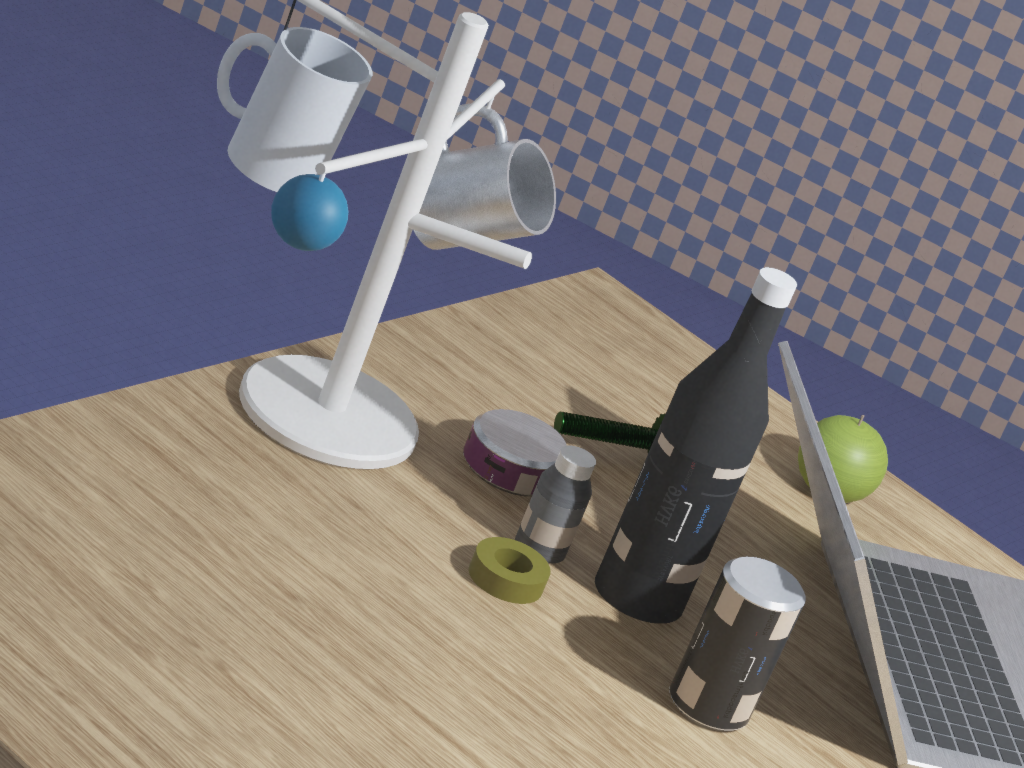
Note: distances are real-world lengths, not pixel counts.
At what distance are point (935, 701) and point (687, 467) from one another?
29.1cm

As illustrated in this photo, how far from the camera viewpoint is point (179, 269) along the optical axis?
4672mm

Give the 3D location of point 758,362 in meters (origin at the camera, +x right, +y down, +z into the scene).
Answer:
(0.188, -0.016, 2.296)

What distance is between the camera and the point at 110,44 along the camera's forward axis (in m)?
5.298

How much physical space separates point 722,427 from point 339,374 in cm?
34.1

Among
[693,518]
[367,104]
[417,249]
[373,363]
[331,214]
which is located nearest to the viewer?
[331,214]

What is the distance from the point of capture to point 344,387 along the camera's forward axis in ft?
8.063

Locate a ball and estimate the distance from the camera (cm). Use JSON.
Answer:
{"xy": [309, 212], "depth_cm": 219.0}

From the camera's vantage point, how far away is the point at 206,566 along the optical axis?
223.5 cm

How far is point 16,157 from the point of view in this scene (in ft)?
15.769

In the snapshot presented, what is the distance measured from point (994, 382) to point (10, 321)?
68.30 inches

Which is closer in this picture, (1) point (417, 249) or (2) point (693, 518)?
(2) point (693, 518)

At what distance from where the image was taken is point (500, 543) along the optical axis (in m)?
2.370

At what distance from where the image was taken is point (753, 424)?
230.6 cm

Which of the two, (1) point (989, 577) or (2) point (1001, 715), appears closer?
(2) point (1001, 715)

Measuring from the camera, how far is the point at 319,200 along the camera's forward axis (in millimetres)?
2192

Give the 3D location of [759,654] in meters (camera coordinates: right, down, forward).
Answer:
(0.185, 0.202, 2.245)

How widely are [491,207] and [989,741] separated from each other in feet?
1.908
